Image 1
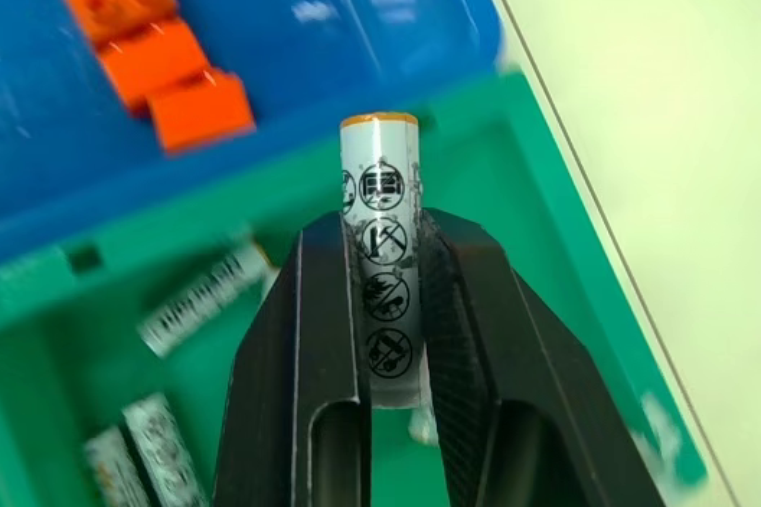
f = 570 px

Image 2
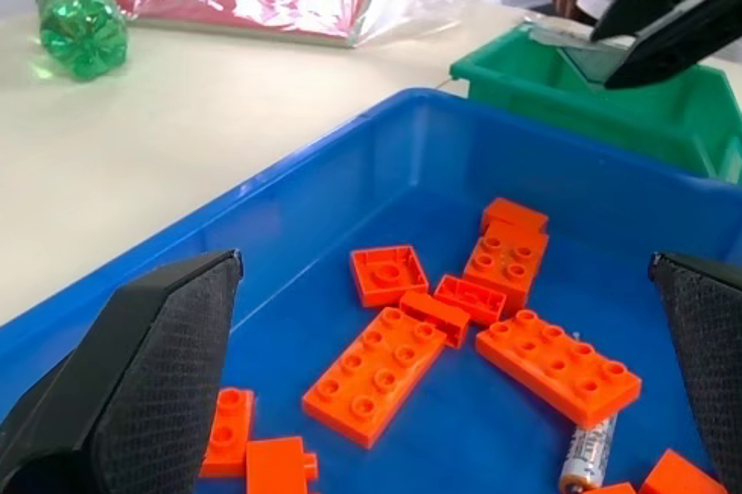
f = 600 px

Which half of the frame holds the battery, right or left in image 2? Right
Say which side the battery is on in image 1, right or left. Left
